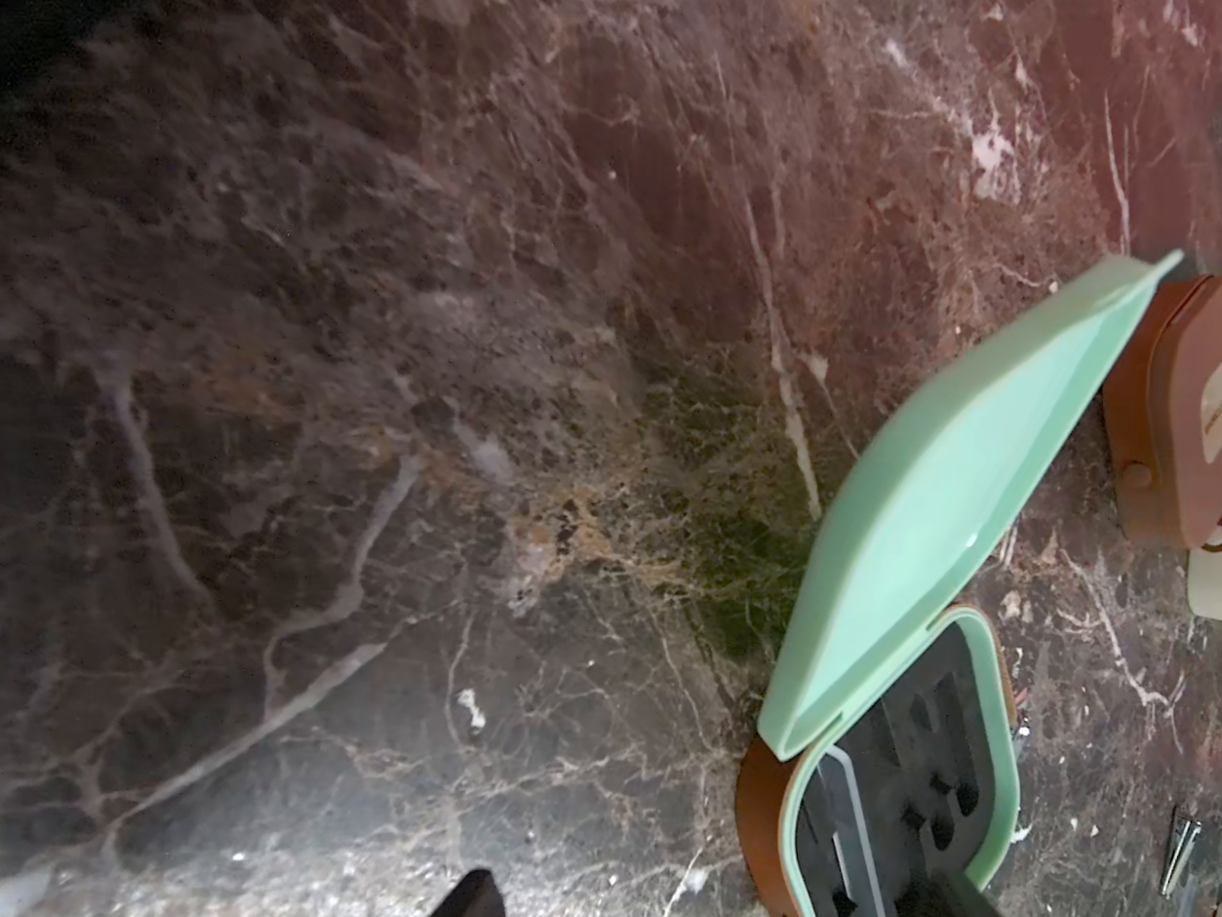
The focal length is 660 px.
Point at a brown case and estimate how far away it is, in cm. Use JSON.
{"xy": [1182, 382], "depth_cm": 28.9}
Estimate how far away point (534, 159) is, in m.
0.14
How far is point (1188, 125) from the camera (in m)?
0.34
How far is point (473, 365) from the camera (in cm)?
13.3
